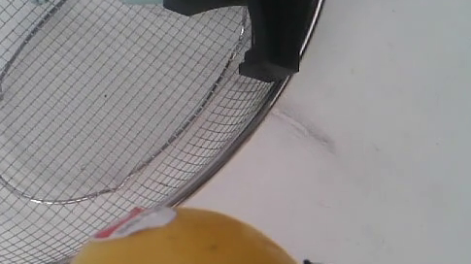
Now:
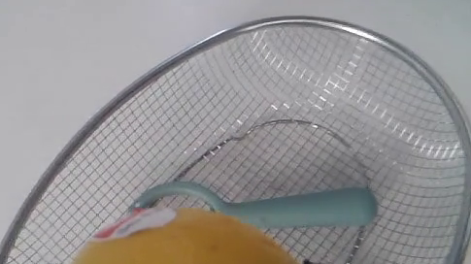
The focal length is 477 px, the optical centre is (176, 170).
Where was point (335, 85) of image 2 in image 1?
out of view
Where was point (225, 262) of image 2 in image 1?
moved
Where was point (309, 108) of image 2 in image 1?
out of view
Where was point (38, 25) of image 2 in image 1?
out of view
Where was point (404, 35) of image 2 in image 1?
out of view
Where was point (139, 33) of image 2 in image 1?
out of view
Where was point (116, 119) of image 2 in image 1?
out of view
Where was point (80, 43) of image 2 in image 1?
out of view
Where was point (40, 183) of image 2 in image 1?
out of view
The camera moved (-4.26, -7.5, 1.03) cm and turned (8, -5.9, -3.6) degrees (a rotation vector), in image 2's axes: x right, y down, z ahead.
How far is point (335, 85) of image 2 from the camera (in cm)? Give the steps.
Match in image 1: out of view, so can't triangulate
Depth by eye ≈ 33.5 cm
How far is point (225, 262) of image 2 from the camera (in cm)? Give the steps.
Match in image 1: it moved, so can't triangulate
Depth by eye ≈ 8.9 cm
